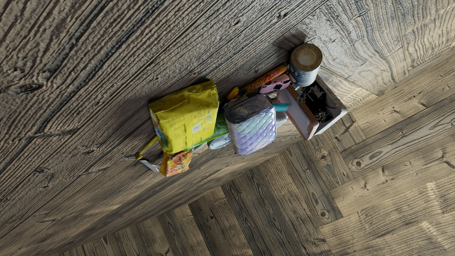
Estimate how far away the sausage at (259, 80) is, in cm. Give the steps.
Edges: (236, 95), (287, 65)
True size ≈ 15.6 cm
Size in pixels = √((287 − 236)² + (95 − 65)²) = 59 px
Focal length ≈ 330 px
Depth = focal length × true size ÷ size in pixels = 330 × 15.6 ÷ 59 = 87.3 cm
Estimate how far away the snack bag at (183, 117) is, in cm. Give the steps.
Edges: (154, 128), (219, 103)
True size ≈ 16.8 cm
Size in pixels = √((219 − 154)² + (128 − 103)²) = 70 px
Depth = focal length × true size ÷ size in pixels = 330 × 16.8 ÷ 70 = 79.2 cm
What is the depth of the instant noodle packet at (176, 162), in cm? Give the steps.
Edges: (159, 172), (193, 148)
True size ≈ 14.0 cm
Size in pixels = √((193 − 159)² + (172 − 148)²) = 42 px
Depth = focal length × true size ÷ size in pixels = 330 × 14.0 ÷ 42 = 110.0 cm
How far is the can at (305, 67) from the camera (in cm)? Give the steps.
Edges: (305, 43), (305, 86)
True size ≈ 10.9 cm
Size in pixels = 86 − 43 = 43 px
Depth = focal length × true size ÷ size in pixels = 330 × 10.9 ÷ 43 = 83.7 cm
